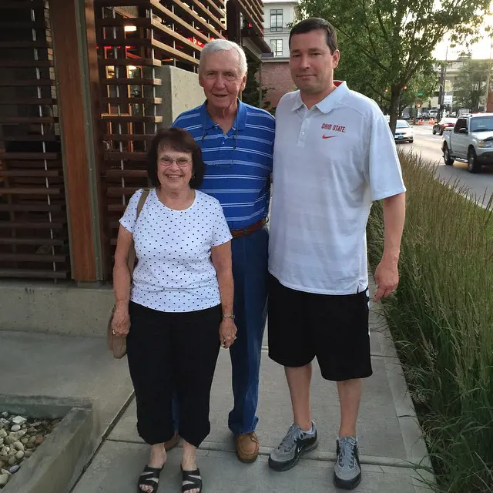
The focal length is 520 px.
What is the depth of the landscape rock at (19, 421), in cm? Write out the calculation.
Opposite edges: (11, 420), (26, 420)
Actual span ≈ 7.9 cm
Apparent span = 26 - 11 = 15 px
Depth = focal length · actual span / apparent span = 520 · 7.9 / 15 = 273.9 cm
